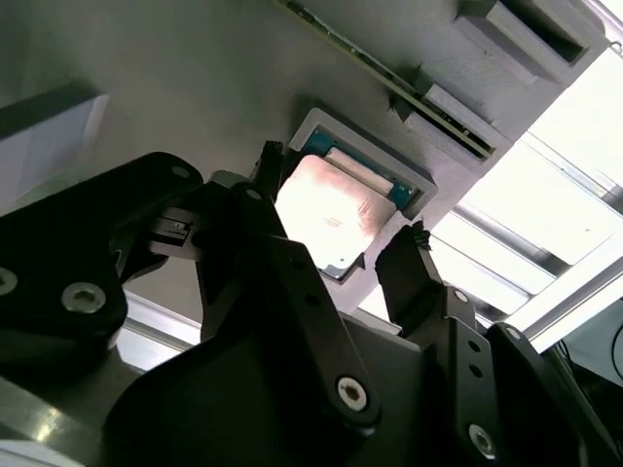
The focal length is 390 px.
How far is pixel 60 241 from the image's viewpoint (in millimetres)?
69

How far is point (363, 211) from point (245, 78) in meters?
0.067

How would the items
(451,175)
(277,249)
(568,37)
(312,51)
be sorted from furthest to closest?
(451,175) > (312,51) > (568,37) > (277,249)

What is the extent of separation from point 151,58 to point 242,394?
0.414ft

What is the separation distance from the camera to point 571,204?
17.0 centimetres

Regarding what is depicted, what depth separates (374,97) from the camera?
143mm

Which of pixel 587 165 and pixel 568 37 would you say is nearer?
pixel 568 37

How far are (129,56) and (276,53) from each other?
54 millimetres

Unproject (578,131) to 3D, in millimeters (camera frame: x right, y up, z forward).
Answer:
(108, 40, 153)

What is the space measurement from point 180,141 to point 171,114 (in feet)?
0.036

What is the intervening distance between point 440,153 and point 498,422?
105mm

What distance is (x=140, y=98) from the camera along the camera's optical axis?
0.147m

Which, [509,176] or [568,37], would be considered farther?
[509,176]

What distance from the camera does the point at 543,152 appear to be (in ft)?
0.519

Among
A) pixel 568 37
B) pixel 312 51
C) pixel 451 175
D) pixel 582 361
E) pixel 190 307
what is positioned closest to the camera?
pixel 568 37

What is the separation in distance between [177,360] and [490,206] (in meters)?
0.153

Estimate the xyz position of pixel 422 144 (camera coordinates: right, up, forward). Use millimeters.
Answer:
(44, 34, 150)

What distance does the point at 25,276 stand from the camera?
0.198 ft

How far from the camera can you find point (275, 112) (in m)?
0.148

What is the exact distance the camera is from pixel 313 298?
0.262ft

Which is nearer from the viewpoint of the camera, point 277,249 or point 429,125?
point 277,249

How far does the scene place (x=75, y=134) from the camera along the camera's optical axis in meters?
0.143

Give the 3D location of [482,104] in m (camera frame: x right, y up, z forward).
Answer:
(0.064, 0.047, 0.142)
